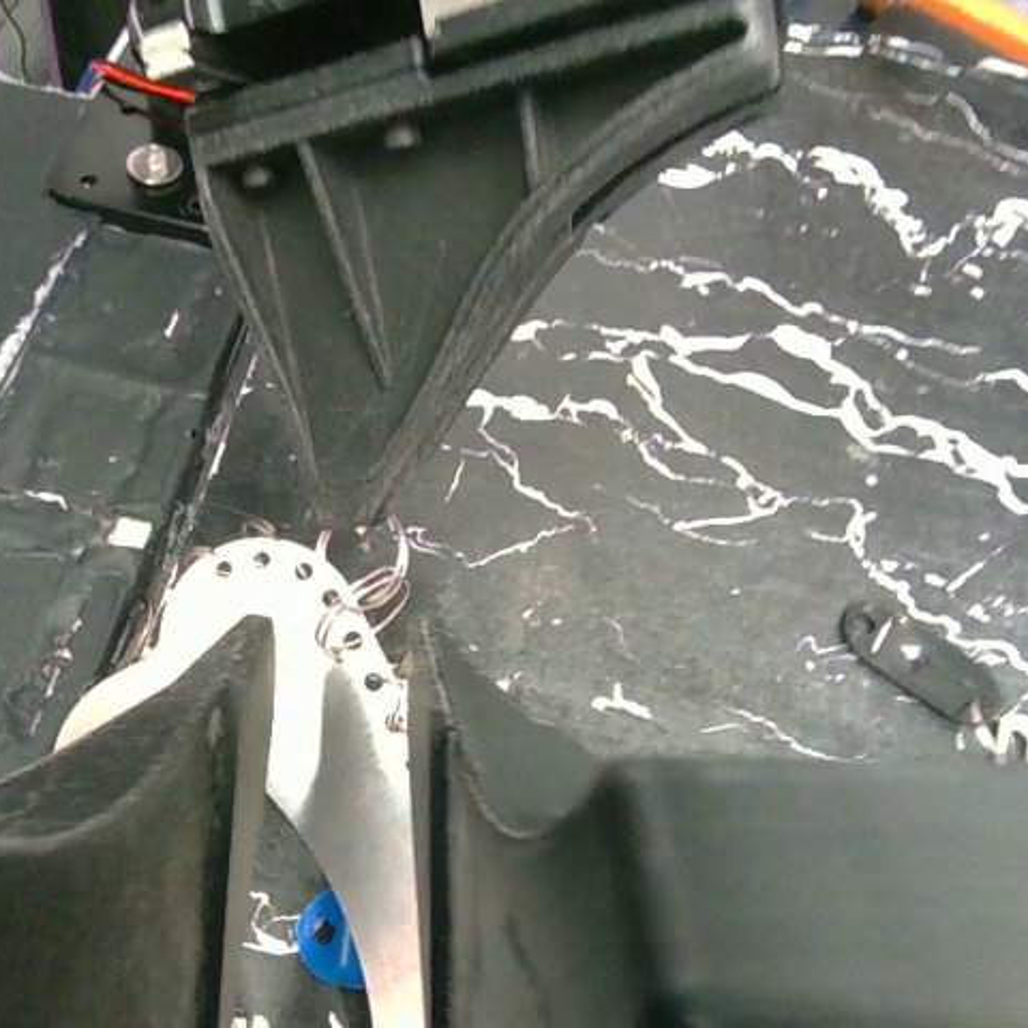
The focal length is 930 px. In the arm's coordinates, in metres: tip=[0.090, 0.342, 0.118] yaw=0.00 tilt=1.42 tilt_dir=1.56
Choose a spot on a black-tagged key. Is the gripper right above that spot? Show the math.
Black-tagged key: at (892, 641)
Where the gripper would land: (316, 752)
Offset right in the picture: about 0.172 m
Offset up in the picture: about 0.049 m
Picture right, in the arm's axes = (cos(yaw), sin(yaw)) = (cos(0.00), sin(0.00)) = (1.000, 0.000)
Picture up, in the arm's axes = (-sin(yaw), cos(yaw)) = (0.000, 1.000)
Move = offset right * picture right + offset up * picture up = 0.172 * (1.000, 0.000) + 0.049 * (0.000, 1.000) = (0.172, 0.049) m
New position = tip + move = (0.090, 0.342) + (0.172, 0.049) = (0.262, 0.391) m
Length of the move = sqrt(0.172^2 + 0.049^2) = 0.179 m
Lined up (within 0.02 m)? 0.179 >= 0.02, so no
